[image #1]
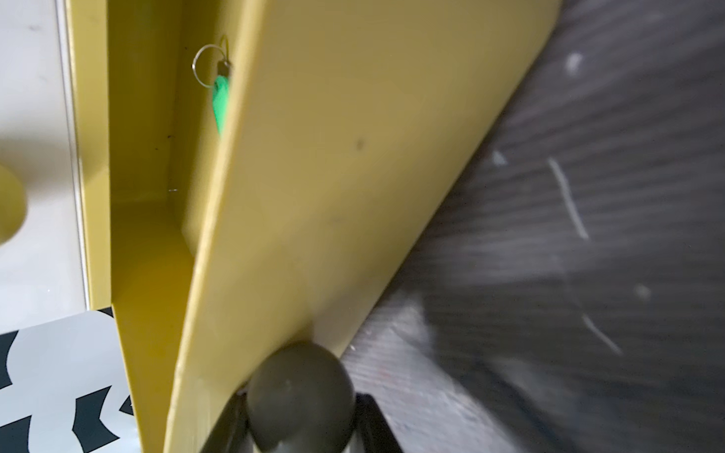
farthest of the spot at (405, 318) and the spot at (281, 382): The spot at (405, 318).
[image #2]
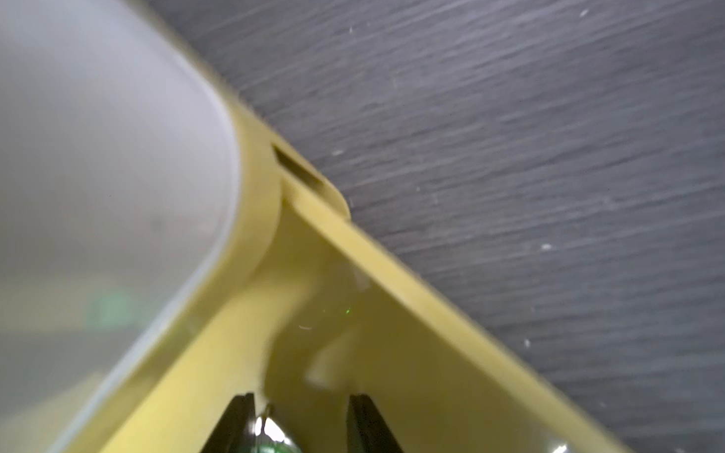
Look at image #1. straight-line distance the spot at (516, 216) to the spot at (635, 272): 0.022 meters.
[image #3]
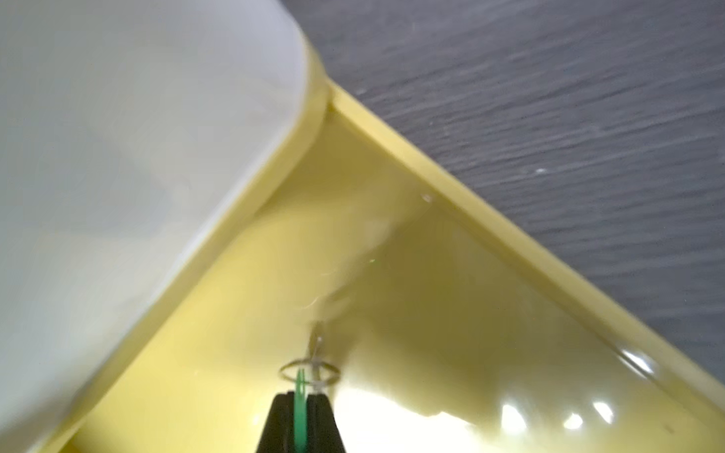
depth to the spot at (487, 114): 0.116 meters.
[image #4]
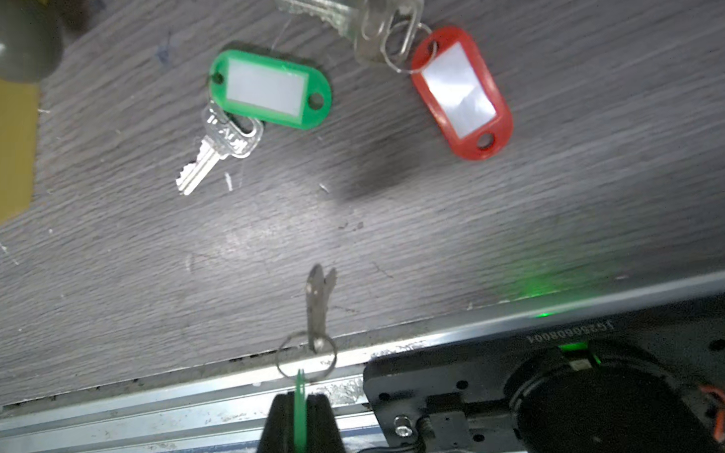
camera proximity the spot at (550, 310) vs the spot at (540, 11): The spot at (540, 11).
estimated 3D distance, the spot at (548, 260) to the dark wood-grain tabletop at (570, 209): 0.023 meters.
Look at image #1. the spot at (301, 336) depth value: 0.091 meters.
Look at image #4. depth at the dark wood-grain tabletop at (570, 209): 0.150 meters.
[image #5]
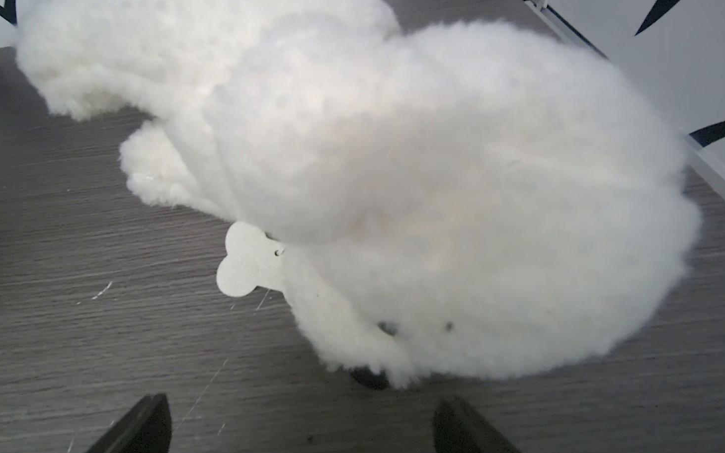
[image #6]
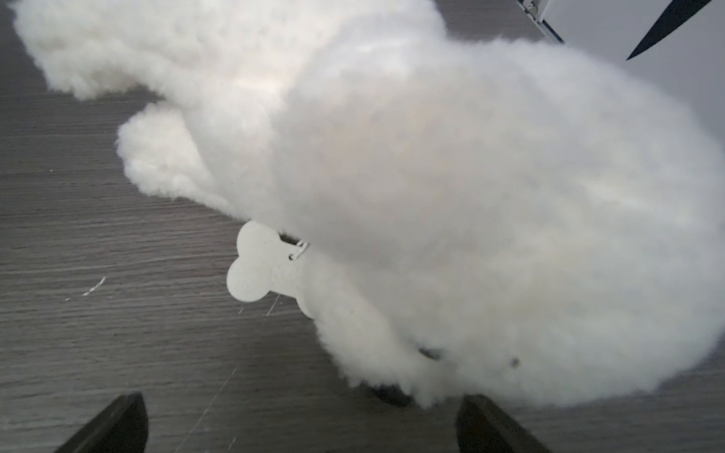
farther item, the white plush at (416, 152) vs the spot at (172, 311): The spot at (172, 311).
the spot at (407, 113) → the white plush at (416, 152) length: 0.007 meters.
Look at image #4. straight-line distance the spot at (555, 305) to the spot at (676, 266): 0.045 meters.
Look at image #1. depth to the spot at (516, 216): 0.082 meters.
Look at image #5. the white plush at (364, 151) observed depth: 0.071 meters.
